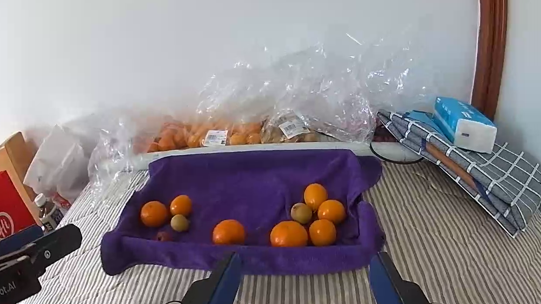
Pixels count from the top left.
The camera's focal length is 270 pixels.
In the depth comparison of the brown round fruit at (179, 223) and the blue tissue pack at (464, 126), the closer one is the brown round fruit.
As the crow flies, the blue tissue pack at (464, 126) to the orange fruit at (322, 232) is 32 centimeters.
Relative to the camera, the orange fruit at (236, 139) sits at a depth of 50 centimeters.
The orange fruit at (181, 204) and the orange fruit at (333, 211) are 21 centimeters apart.
